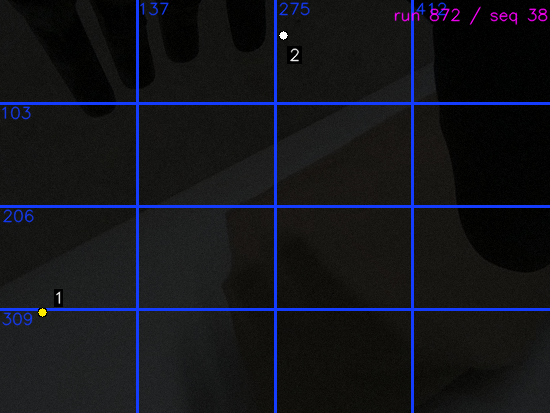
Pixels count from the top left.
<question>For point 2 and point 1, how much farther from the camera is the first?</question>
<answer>22.8 cm</answer>
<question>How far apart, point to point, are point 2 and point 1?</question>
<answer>55.4 cm</answer>
